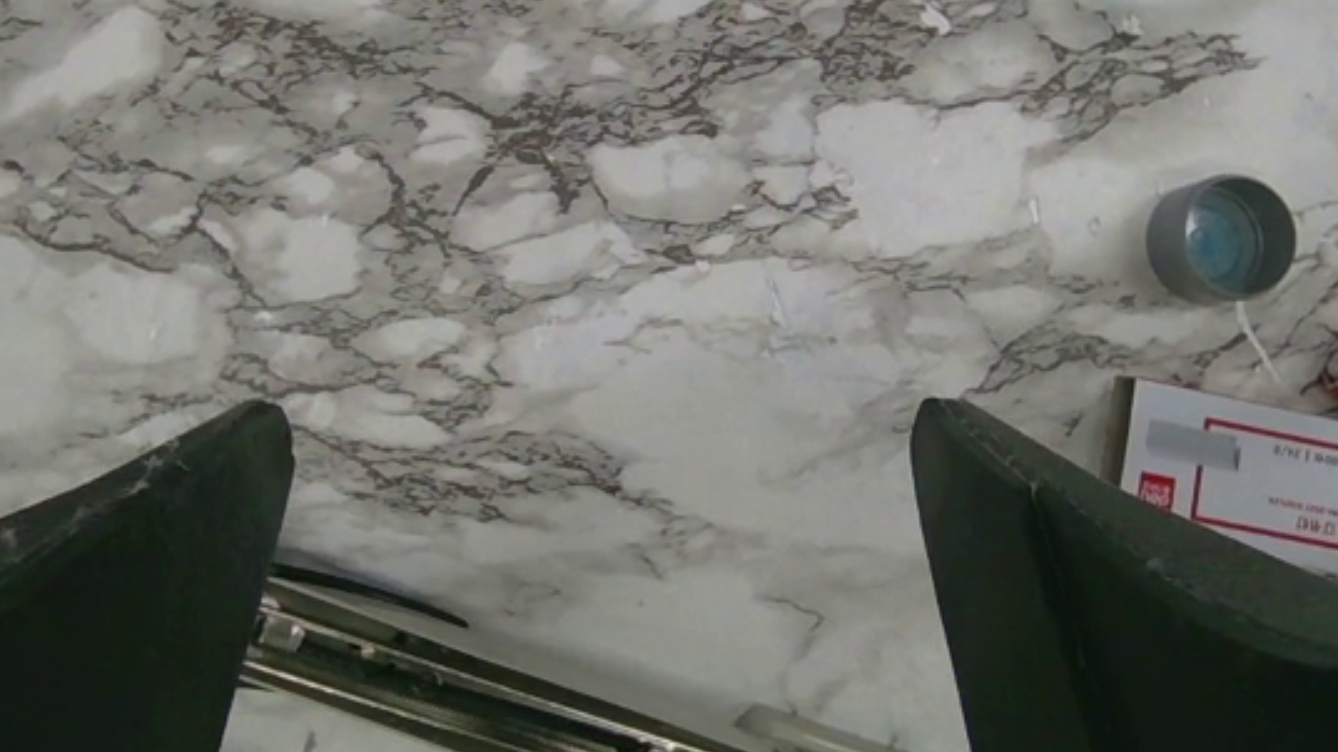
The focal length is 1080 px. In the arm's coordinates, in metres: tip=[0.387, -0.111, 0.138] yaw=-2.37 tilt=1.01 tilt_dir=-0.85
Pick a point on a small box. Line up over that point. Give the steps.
Small box: pixel (1252, 469)
Going straight down, the gripper lands at: (579, 429)
Gap right in the picture ≈ 0.171 m
Gap up in the picture ≈ -0.010 m
Picture right, in the arm's axes = (cos(yaw), sin(yaw)) = (cos(-2.37), sin(-2.37)) = (-0.717, -0.697)
Picture up, in the arm's axes = (-sin(yaw), cos(yaw)) = (0.697, -0.717)
Move = gap right · picture right + gap up · picture up = 0.171 · (-0.717, -0.697) + (-0.010) · (0.697, -0.717) = (-0.130, -0.112) m
Goal = tip + move = (0.387, -0.111) + (-0.130, -0.112) = (0.257, -0.223) m
Distance to move = √((-0.130)² + (-0.112)²) = 0.172 m
Lined up before moving (within 0.02 m)? 0.172 ≥ 0.02, so no
